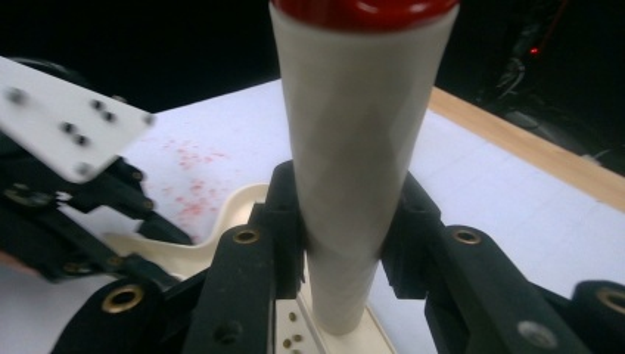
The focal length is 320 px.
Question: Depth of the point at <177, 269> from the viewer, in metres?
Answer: Depth: 0.241 m.

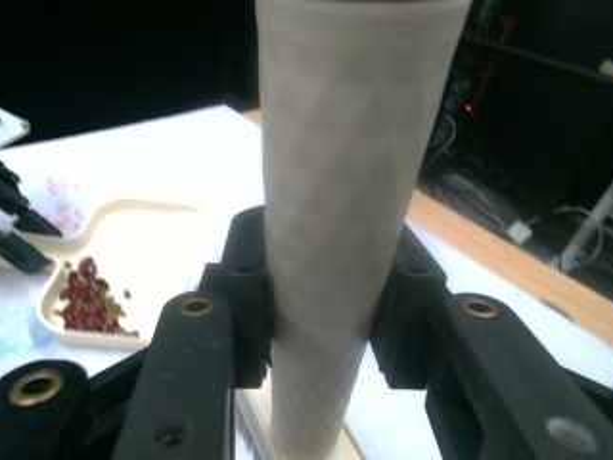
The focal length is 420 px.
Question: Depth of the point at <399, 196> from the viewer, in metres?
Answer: Depth: 0.065 m.

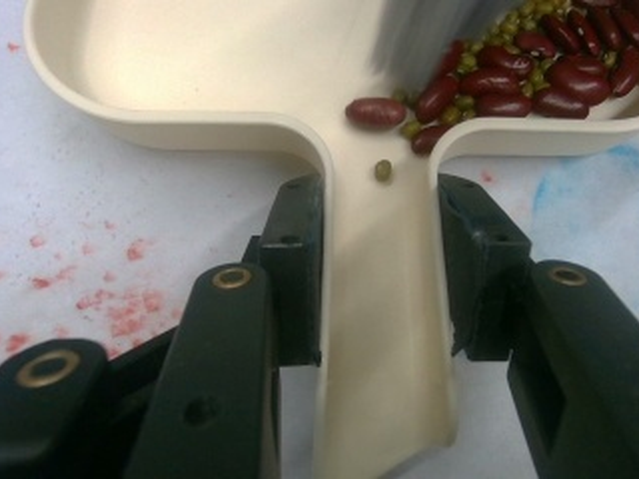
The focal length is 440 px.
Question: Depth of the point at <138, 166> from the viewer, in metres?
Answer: Depth: 0.125 m.

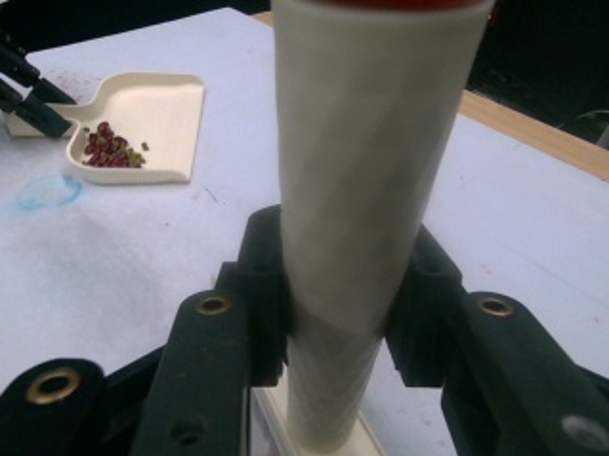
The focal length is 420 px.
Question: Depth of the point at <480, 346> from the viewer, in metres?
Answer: Depth: 0.063 m.

